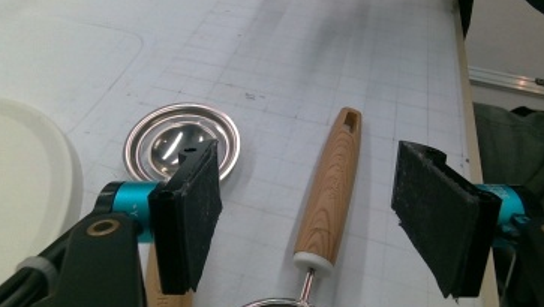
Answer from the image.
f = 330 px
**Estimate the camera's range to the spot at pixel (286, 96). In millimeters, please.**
about 255 millimeters

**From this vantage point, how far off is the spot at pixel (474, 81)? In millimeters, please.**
about 1230 millimeters

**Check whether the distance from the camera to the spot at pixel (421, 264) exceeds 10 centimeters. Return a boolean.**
true

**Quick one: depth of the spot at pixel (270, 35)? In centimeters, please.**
about 30.5 centimeters

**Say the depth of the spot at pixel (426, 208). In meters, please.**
about 0.086 meters

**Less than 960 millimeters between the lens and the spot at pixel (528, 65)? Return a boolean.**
false

